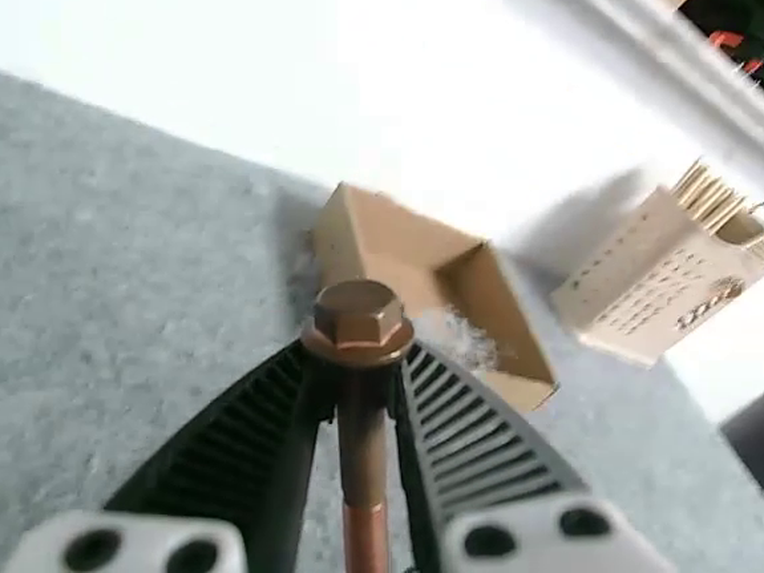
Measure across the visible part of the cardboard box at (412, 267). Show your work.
True size ≈ 18.8 cm
Edge pixels: (323, 210), (542, 351)
Apparent size = √((542 − 323)² + (351 − 210)²) = 260 px
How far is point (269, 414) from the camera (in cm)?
10.1
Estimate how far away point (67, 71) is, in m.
0.401
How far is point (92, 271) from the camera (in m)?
0.318
